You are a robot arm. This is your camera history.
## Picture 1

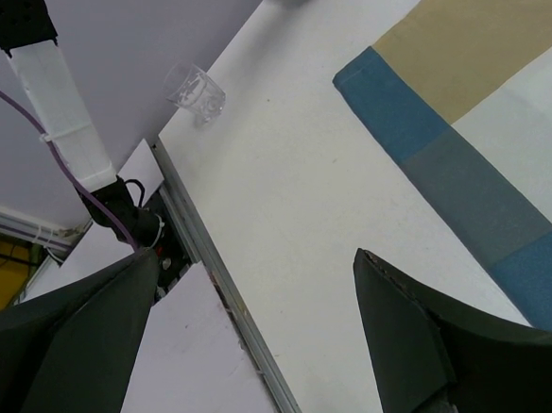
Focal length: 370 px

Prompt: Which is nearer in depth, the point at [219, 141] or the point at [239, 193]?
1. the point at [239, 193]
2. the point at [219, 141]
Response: 1

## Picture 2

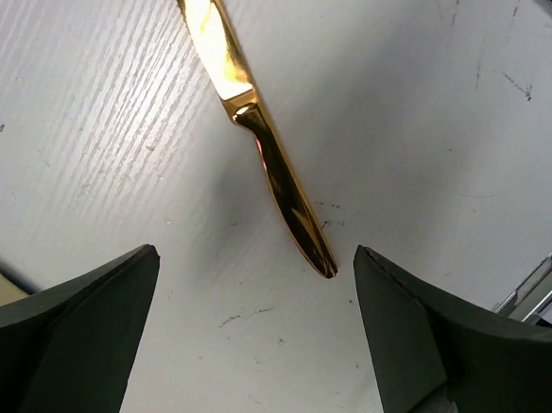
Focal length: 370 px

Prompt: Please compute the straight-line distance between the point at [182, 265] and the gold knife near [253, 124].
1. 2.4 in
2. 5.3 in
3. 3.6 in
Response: 3

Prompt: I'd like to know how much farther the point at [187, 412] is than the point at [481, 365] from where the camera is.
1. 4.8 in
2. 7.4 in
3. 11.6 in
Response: 2

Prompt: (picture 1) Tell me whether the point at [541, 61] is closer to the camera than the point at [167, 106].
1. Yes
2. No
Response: 1

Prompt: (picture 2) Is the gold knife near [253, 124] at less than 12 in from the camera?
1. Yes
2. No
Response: 1

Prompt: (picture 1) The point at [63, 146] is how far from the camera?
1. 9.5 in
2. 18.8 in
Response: 2

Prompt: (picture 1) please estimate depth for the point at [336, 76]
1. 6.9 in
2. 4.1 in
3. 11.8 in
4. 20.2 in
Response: 4

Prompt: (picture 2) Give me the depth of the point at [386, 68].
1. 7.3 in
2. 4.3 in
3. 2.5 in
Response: 1

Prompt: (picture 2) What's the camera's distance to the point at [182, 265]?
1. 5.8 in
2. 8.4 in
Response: 2

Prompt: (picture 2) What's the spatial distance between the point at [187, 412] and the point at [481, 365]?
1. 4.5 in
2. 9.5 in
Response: 2

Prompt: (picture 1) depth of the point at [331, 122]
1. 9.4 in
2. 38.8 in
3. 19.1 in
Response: 3

